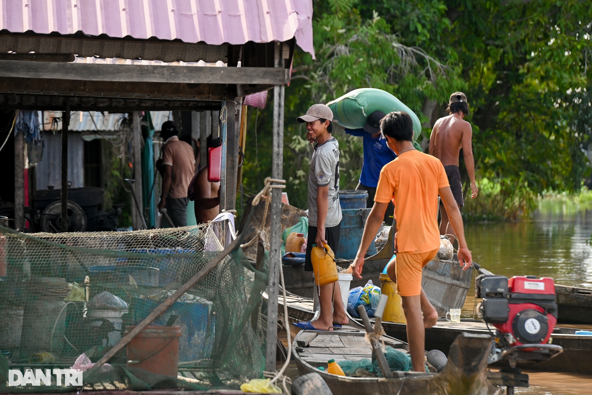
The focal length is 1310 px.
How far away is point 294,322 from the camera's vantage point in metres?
13.8

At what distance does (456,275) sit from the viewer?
14.9m

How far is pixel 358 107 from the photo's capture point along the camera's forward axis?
59.3 feet

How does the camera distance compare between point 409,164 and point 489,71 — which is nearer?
point 409,164

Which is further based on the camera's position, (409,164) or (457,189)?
(457,189)

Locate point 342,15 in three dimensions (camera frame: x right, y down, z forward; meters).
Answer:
(1.06, -4.11, 29.62)

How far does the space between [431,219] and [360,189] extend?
9.22 meters

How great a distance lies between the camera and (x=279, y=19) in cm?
922

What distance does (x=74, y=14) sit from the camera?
29.4 feet

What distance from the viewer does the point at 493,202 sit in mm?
51656

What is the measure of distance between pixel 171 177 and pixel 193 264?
10.4 metres

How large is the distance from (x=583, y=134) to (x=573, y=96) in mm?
2212

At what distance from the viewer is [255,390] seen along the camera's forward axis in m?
8.94

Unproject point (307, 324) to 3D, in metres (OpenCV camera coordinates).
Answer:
(0.12, 1.25, 12.88)

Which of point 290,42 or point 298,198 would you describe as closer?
point 290,42

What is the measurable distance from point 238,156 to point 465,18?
1811 cm

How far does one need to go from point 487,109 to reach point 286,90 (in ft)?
26.9

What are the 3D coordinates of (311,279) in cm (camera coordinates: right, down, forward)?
(20, 102, 1641)

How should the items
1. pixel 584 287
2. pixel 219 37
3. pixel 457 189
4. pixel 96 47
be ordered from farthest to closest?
pixel 584 287 → pixel 457 189 → pixel 96 47 → pixel 219 37

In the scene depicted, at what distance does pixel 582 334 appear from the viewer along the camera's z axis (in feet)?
41.8

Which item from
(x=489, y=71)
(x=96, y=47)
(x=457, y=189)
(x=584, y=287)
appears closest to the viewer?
(x=96, y=47)

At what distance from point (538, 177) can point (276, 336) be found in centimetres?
3499

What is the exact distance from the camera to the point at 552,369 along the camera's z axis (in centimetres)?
1285
